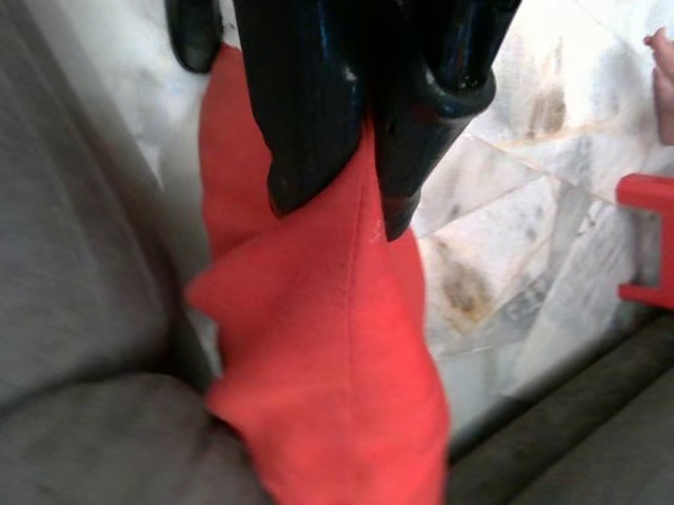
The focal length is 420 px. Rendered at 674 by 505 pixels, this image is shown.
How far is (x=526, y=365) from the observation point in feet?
3.306

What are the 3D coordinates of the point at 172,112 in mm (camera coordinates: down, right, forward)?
(-192, -232, 574)

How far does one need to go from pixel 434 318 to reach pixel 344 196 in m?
0.827

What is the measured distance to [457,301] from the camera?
2.861 feet

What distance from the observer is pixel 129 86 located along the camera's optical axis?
546 millimetres

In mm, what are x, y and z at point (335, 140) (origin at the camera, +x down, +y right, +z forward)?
(-16, -1, 61)

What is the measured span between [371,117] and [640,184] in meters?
1.126

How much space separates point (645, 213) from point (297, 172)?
1267 mm

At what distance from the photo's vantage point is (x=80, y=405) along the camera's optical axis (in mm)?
188

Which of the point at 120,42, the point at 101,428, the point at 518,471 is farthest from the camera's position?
the point at 518,471

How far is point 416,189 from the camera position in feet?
0.238

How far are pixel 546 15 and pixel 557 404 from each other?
2.639ft

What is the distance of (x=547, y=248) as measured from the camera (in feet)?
3.088

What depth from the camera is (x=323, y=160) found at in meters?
0.063

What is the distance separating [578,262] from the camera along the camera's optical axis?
0.997 meters

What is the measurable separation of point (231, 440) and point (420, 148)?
18.1 cm

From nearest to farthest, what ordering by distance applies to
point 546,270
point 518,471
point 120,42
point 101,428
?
point 101,428
point 120,42
point 518,471
point 546,270

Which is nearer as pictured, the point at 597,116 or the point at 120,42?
the point at 120,42

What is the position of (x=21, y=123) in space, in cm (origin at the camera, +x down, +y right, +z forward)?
(-6.4, -16.1, 20.9)

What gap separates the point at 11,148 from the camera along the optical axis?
0.200 m

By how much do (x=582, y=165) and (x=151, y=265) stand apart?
952 mm

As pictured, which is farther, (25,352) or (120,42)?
(120,42)
